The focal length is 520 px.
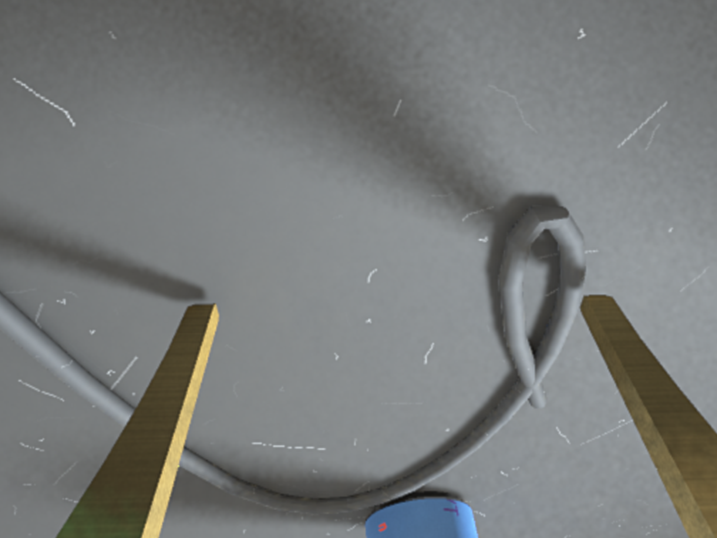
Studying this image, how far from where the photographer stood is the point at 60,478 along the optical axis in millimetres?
212

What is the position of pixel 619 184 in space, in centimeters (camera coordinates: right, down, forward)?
(6.3, -2.0, 12.4)

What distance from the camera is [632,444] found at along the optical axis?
0.23 metres

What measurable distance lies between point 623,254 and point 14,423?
19.9 centimetres

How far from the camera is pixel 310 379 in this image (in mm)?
175

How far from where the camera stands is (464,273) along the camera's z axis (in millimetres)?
143

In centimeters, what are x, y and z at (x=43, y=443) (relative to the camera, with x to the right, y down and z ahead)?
(-11.1, 6.1, 19.1)

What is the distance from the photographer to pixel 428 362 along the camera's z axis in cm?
17.3

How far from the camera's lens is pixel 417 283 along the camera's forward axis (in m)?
0.14

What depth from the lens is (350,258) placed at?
135 millimetres

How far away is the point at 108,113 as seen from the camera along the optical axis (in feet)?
0.33

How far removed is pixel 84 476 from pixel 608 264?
206 millimetres

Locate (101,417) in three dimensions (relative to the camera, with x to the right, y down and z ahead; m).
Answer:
(-0.087, 0.050, 0.182)

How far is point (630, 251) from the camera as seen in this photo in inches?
5.58

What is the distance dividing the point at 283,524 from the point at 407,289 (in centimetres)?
18.0

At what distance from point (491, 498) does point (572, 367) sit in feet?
0.39

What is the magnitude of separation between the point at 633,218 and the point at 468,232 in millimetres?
43
